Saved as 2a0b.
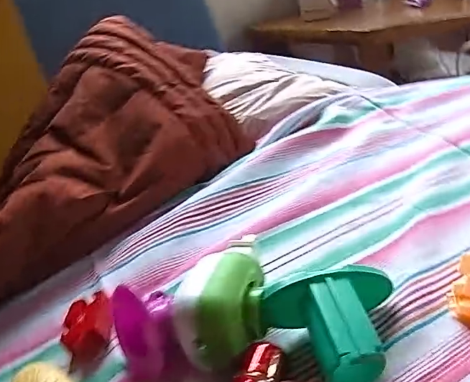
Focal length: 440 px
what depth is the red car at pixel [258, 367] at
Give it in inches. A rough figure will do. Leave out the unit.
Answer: 7
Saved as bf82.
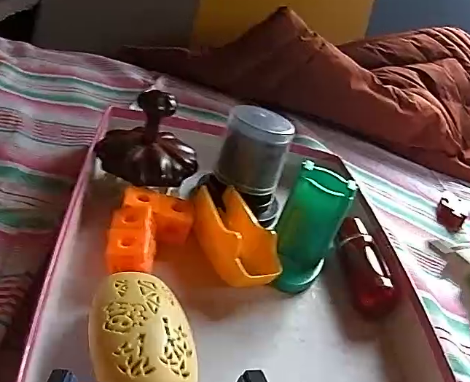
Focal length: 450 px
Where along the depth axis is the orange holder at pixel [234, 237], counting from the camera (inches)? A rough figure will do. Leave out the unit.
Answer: 9
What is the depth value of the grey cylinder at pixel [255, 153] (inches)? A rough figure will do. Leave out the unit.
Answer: 10
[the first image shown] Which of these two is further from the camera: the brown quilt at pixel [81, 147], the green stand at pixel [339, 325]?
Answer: brown quilt
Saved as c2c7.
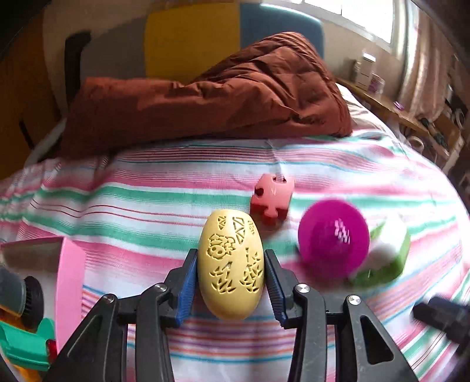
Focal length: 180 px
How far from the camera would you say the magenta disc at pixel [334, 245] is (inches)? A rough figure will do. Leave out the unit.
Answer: 4
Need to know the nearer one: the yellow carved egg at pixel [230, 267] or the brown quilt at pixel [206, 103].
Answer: yellow carved egg
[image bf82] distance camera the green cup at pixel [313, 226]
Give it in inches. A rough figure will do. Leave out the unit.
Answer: 10
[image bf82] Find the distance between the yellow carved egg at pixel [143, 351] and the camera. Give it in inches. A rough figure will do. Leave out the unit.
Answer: 6
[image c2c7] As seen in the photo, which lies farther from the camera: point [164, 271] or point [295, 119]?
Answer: point [295, 119]
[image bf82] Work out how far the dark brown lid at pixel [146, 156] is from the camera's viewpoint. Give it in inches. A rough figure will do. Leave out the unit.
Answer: 10
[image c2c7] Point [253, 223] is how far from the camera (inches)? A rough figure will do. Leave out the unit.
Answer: 5
